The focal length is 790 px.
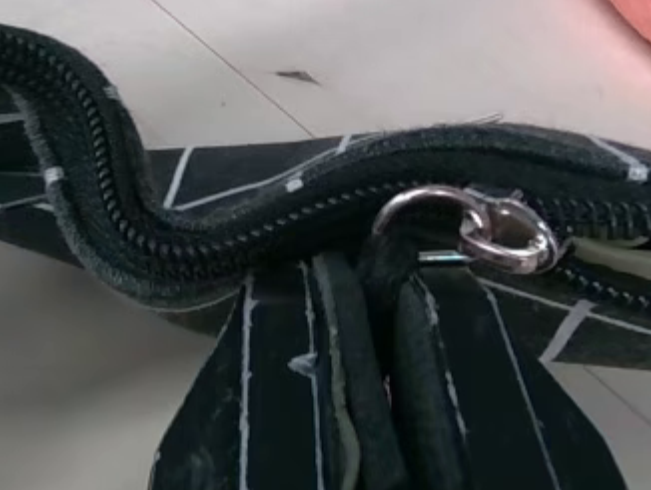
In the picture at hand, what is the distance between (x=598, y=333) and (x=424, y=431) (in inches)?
1.54

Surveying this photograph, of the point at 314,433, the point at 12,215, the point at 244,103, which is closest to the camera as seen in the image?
the point at 314,433

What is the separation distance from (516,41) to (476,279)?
0.743 feet

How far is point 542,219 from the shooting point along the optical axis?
0.086 metres

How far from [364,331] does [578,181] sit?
31 millimetres

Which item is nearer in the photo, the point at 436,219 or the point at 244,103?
the point at 436,219

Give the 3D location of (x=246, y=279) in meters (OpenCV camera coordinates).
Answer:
(-0.008, 0.003, 0.083)

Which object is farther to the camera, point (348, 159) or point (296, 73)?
point (296, 73)

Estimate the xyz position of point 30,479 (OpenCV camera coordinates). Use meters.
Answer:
(-0.061, 0.048, 0.161)

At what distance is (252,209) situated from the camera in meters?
0.088

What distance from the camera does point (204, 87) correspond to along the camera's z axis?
0.242 m

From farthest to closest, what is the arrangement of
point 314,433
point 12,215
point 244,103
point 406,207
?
point 244,103 > point 12,215 > point 406,207 > point 314,433

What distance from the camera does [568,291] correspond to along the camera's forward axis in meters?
0.092

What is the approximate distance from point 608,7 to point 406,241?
266mm

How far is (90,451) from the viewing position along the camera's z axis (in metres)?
0.166

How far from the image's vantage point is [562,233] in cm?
8.8

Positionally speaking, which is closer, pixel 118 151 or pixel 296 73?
pixel 118 151

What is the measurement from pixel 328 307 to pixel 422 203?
18mm

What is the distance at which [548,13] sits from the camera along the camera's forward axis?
30.3 centimetres

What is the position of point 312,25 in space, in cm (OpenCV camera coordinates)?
(-0.5, -7.7, 27.2)

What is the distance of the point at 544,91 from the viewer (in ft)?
0.896

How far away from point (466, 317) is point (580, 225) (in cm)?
2.1

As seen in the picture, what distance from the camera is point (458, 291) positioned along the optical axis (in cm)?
8.0
